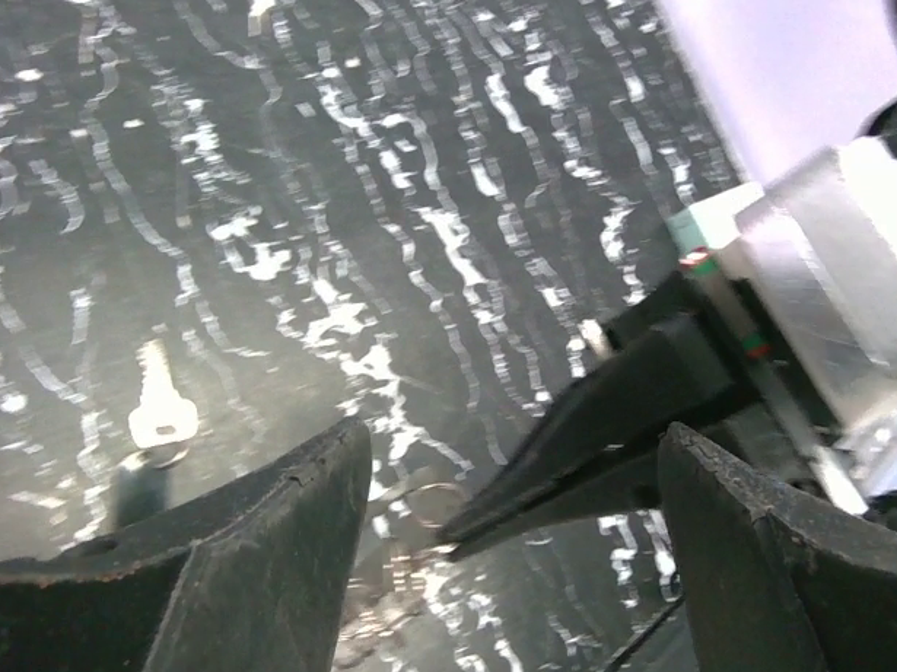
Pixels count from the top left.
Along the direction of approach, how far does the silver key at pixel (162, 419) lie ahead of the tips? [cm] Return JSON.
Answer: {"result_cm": 9}
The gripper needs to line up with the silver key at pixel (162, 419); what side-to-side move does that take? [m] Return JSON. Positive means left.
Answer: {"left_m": 0.18}
